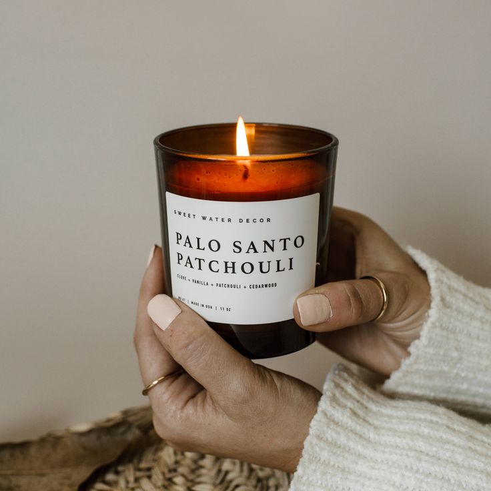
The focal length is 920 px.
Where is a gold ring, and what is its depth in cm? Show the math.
Location: (383, 295)
Edges: (375, 276), (383, 314)
Apparent size = √((383 − 375)² + (314 − 276)²) = 39 px
True size ≈ 2.0 cm
Distance from the camera = focal length × true size / apparent size = 920 × 2.0 / 39 = 47.2 cm
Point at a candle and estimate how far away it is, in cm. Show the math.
Location: (246, 225)
Edges: (240, 125), (254, 357)
Apparent size = √((254 − 240)² + (357 − 125)²) = 232 px
True size ≈ 10.1 cm
Distance from the camera = focal length × true size / apparent size = 920 × 10.1 / 232 = 40.1 cm
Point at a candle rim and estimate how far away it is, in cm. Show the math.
Location: (251, 157)
Edges: (153, 143), (337, 145)
Apparent size = √((337 − 153)² + (145 − 143)²) = 184 px
True size ≈ 7.7 cm
Distance from the camera = focal length × true size / apparent size = 920 × 7.7 / 184 = 38.5 cm
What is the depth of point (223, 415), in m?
0.446
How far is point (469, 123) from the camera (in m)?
0.622
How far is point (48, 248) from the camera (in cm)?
61.5
